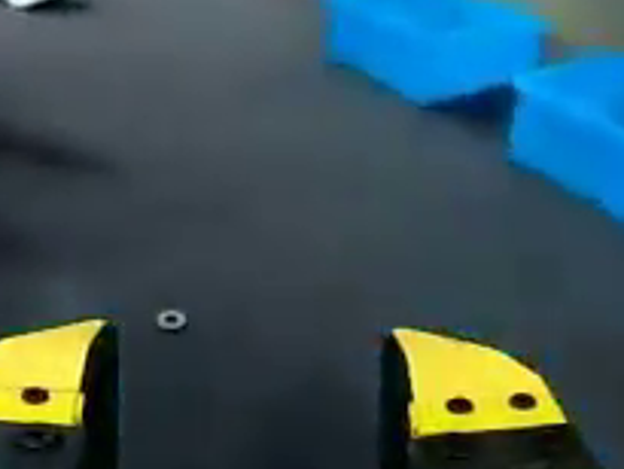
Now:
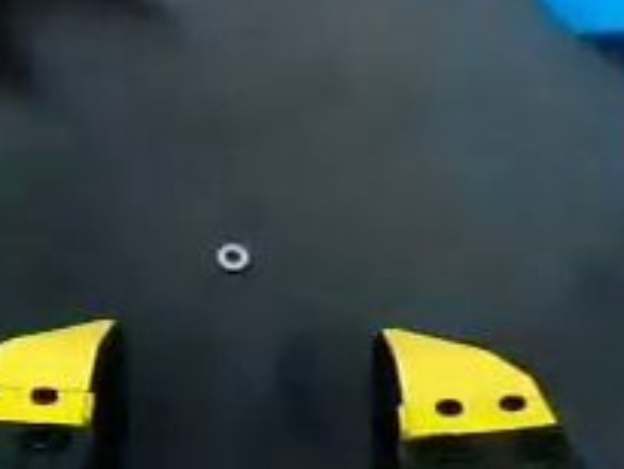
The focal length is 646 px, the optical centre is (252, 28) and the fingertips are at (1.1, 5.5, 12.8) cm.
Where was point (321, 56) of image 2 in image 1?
[209, 164]
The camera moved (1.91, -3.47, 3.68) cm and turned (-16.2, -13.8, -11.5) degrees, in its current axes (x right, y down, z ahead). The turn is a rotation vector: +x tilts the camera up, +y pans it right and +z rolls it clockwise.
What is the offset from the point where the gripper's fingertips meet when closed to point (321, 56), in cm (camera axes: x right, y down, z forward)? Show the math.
Match in image 1: (209, 164)
Lens distortion: small
With the camera's turn undone = (209, 164) rotated by (16.2, 13.8, 11.5) degrees = (357, -15)
Disparity in y = -15 − 56 = -71 px
Pixels from centre = -15 − 28 = -43 px
Depth = (focal length × move down − pixels from centre × move ahead) / disparity = (646 × (-3.47) − (-43) × 3.68) / (-71) = (-2241.62 − (-158.24)) / (-71) = -2083.38 / (-71) = 29.3 cm
Right of the camera = (x − centre x) × depth / focal length = (321 − 252) × 29.3 / 646 = 3.1 cm
Down from the camera = (y − centre y) × depth / focal length = (56 − 28) × 29.3 / 646 = 1.3 cm
From the fingertips = (right, down, depth) − fingertips = (3.1, 1.3, 29.3) − (1.1, 5.5, 12.8) = (2.0, -4.2, 16.5) cm
Between the fingers? no
